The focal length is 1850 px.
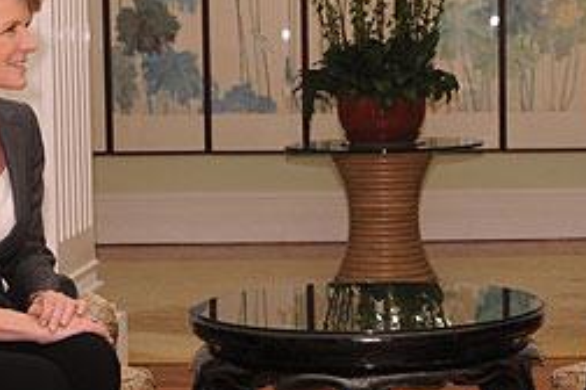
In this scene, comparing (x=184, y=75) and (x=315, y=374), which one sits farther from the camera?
(x=184, y=75)

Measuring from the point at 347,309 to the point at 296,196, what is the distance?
654 centimetres

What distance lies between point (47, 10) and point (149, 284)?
338 centimetres

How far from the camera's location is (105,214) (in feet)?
34.5

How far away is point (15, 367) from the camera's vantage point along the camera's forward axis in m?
3.40

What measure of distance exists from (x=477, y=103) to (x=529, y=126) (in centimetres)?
32

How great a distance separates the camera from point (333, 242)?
10427 millimetres

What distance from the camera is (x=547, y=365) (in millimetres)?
6340

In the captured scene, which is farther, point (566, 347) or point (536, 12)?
point (536, 12)

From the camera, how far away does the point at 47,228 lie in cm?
546

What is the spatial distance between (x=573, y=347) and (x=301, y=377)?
3.09 metres

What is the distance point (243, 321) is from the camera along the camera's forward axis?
3.78 m

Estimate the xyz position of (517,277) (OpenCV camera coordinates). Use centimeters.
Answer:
(105, 39, 861)

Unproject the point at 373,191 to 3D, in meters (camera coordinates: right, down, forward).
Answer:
(0.30, -0.01, 7.01)

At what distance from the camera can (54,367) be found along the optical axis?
3433mm

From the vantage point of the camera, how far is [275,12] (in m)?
10.4

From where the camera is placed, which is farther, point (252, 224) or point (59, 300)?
point (252, 224)

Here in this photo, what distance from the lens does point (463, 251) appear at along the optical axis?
9878 millimetres

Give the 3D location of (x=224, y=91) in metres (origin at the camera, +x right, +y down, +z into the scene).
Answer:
(-0.38, -0.58, 10.44)

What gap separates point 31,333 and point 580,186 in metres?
7.20

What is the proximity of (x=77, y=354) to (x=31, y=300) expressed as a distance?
257mm

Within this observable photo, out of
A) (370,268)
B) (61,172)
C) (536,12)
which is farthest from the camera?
(536,12)

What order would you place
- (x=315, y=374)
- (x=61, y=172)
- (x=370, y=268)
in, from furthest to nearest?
(x=370, y=268)
(x=61, y=172)
(x=315, y=374)
